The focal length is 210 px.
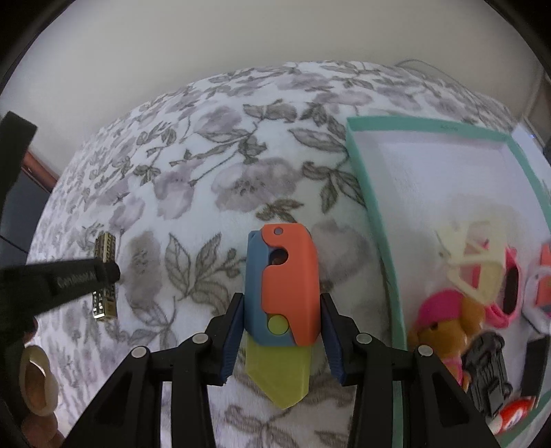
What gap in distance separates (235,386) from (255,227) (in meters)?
0.12

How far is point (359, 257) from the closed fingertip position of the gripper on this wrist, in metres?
0.06

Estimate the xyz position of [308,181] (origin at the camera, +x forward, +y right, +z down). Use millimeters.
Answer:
(165, 23, -49)

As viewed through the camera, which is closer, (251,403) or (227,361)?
(227,361)

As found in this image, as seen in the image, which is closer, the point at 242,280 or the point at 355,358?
the point at 355,358

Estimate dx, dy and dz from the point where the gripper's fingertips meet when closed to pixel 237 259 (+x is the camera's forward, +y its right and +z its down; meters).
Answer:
(0.021, -0.031, -0.025)

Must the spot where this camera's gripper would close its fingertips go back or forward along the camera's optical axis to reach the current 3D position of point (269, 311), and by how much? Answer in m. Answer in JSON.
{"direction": "back", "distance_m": 0.026}

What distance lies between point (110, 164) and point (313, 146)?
353 mm

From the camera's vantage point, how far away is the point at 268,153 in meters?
0.18

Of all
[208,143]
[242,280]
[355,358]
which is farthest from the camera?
[208,143]

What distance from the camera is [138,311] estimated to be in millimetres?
150

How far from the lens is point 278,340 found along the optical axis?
97 millimetres

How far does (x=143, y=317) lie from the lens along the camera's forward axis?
0.480 feet

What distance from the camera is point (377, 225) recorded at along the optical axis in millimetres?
120

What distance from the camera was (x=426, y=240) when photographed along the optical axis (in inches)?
4.87

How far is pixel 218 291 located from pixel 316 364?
0.08 m

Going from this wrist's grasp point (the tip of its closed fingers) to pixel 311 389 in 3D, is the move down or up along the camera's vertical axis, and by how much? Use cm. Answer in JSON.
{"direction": "down", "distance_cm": 5.4}

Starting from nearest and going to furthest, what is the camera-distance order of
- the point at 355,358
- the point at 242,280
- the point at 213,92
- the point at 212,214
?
the point at 355,358 < the point at 242,280 < the point at 212,214 < the point at 213,92

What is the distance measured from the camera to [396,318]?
9.4 centimetres

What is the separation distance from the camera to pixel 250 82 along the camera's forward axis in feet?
0.86

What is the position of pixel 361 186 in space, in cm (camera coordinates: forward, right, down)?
(14.4, 6.1, -4.2)

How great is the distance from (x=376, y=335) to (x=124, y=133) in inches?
20.45

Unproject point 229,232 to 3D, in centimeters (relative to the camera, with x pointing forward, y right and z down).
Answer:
(16.1, -3.9, -0.8)

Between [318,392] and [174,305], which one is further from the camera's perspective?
[174,305]

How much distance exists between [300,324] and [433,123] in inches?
8.08

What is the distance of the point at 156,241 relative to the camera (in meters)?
0.17

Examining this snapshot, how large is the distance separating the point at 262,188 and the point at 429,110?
236mm
